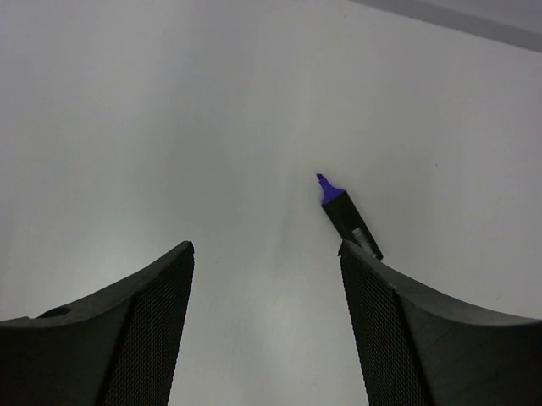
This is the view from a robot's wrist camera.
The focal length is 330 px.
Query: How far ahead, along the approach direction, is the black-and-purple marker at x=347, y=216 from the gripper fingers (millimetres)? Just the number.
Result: 111
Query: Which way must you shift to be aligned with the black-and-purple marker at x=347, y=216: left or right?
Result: right
